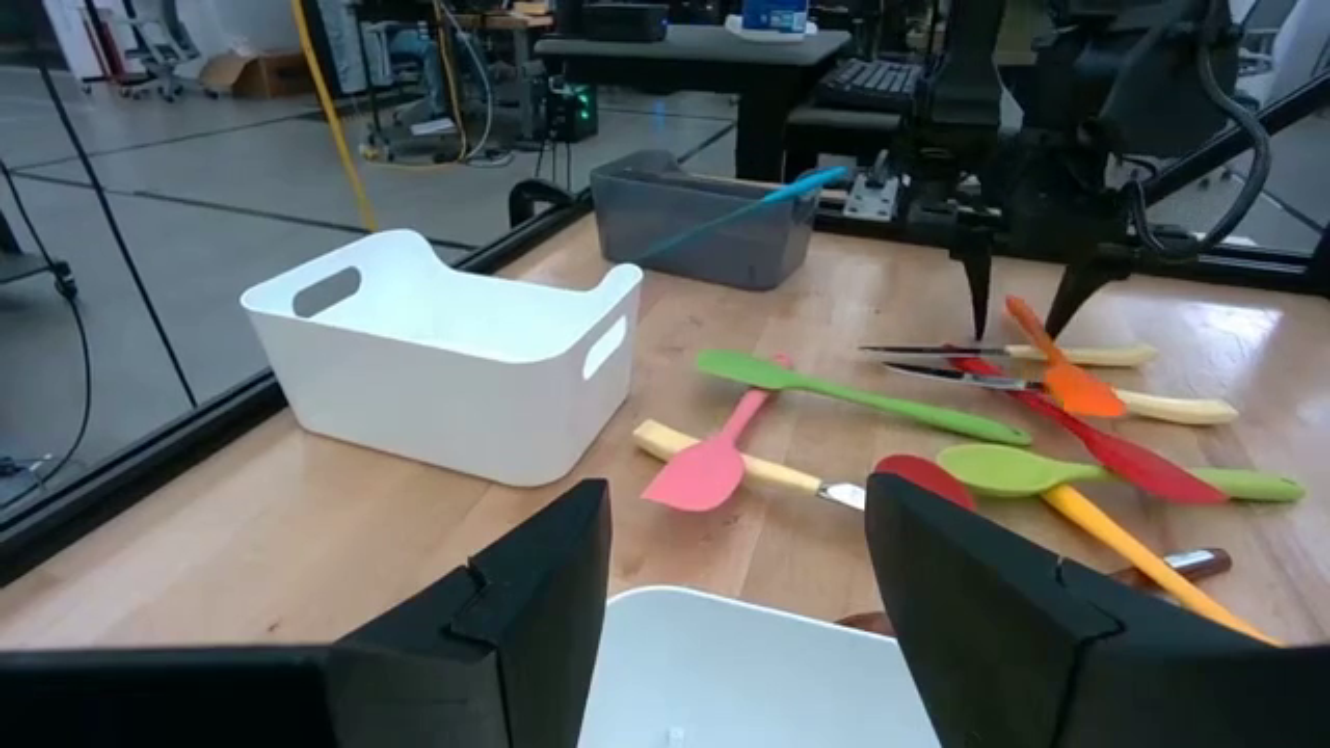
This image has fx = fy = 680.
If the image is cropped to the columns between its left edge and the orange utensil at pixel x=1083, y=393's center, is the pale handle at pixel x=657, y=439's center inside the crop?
yes

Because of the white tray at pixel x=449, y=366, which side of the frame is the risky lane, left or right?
left

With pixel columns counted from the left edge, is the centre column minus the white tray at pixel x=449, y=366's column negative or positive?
positive

